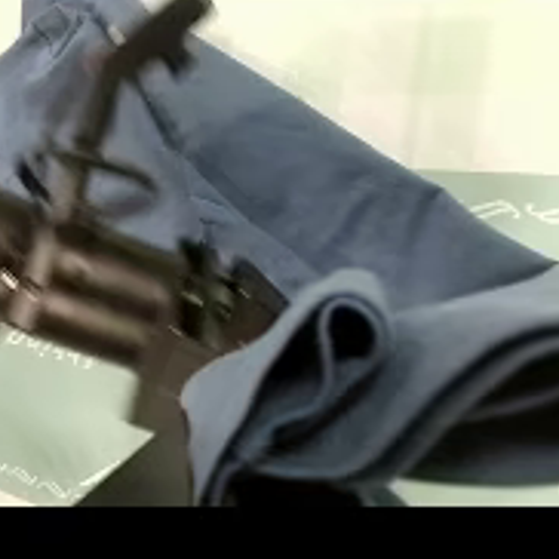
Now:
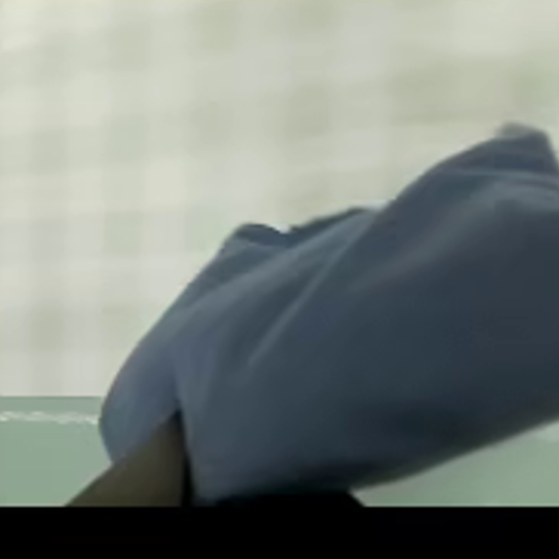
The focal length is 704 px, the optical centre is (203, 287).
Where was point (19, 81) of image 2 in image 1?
out of view
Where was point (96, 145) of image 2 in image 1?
out of view
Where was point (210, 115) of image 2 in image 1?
out of view
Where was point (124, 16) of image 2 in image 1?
out of view
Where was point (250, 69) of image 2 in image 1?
out of view
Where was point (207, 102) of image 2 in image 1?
out of view
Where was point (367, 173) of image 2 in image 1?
out of view
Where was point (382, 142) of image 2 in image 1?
out of view
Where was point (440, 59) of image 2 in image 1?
out of view
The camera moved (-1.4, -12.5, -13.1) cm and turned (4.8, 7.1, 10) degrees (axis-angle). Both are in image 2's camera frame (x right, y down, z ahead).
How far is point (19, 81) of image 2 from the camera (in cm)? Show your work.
In image 1: out of view, so can't triangulate
Estimated depth ≈ 63.8 cm
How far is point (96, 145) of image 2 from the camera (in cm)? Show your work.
In image 1: out of view, so can't triangulate
Estimated depth ≈ 60.4 cm
